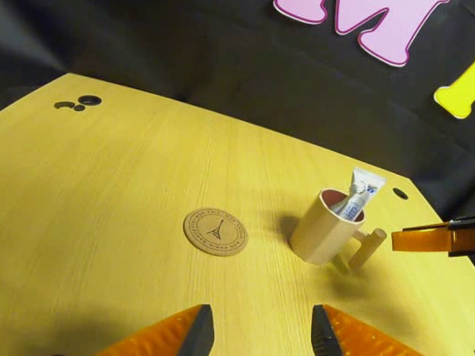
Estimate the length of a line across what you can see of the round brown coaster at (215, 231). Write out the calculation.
Actual span ≈ 8.8 cm
Edge pixels: (186, 217), (243, 246)
Span in pixels = √((243 - 186)² + (246 - 217)²) = 64 px
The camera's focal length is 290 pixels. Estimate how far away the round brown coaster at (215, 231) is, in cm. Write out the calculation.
Distance from the camera = focal length × actual span / span in pixels = 290 × 8.8 / 64 = 39.9 cm
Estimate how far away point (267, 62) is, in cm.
60.4
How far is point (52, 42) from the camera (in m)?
0.465
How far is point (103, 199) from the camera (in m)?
0.337
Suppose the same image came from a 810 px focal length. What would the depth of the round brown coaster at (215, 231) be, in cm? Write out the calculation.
Distance from the camera = focal length × actual span / span in pixels = 810 × 8.8 / 64 = 111.4 cm
